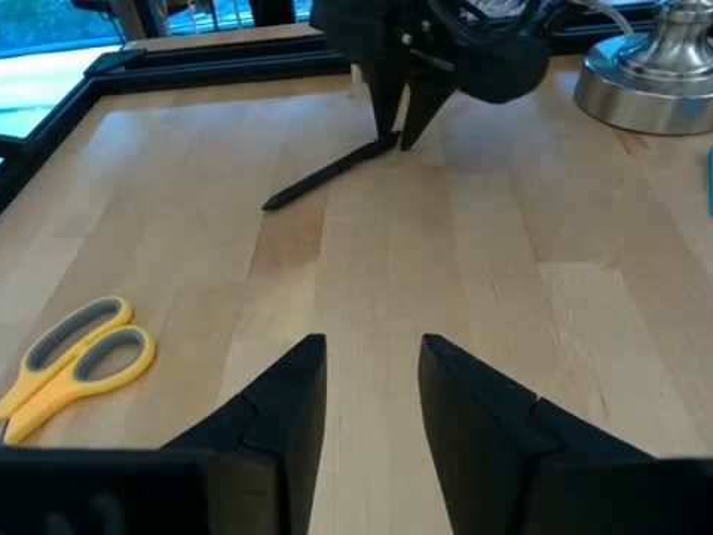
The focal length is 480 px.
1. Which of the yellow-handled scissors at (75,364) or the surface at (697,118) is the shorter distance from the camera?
The yellow-handled scissors at (75,364).
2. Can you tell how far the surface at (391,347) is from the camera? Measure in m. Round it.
About 0.27 meters.
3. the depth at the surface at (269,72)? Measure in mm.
About 538 millimeters.
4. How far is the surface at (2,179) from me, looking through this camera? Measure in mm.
About 413 millimeters.
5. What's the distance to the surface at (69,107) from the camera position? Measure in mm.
About 505 millimeters.
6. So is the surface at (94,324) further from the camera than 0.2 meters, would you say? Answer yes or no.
Yes.
